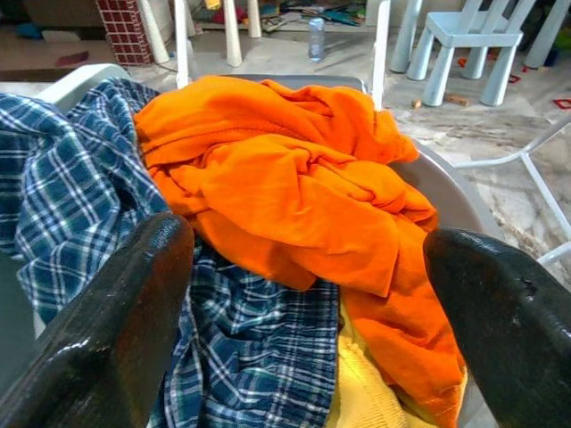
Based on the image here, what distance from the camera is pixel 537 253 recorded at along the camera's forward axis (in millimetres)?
1006

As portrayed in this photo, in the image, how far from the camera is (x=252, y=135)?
25.6 centimetres

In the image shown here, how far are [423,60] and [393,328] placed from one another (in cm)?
174.1

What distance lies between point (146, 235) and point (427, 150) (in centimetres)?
30.9

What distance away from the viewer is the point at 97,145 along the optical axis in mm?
215

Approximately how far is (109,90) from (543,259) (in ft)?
3.22

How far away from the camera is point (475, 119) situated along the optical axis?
1.48 m

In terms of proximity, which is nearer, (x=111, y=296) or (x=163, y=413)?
(x=111, y=296)

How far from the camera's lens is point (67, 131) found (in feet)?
0.66

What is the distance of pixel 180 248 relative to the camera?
89 mm

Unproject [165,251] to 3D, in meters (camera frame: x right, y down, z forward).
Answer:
(-0.027, 0.008, 0.079)

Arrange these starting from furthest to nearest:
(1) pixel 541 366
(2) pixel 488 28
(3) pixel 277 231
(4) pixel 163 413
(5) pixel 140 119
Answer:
(2) pixel 488 28
(5) pixel 140 119
(3) pixel 277 231
(4) pixel 163 413
(1) pixel 541 366

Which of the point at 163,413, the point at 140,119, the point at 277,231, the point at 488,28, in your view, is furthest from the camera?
the point at 488,28

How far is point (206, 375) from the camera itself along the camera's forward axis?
179 mm

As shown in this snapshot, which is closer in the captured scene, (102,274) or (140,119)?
(102,274)

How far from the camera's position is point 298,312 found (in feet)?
0.68

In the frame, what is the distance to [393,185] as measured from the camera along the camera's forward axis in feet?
0.73

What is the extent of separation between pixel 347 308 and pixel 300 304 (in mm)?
27

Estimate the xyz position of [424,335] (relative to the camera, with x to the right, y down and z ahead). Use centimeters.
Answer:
(6.7, 6.0, 17.9)

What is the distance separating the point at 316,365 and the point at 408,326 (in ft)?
0.16

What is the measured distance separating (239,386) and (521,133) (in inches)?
62.78

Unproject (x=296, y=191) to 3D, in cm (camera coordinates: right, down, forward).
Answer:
(0.4, -1.3, 19.5)

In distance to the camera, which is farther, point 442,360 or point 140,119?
point 140,119
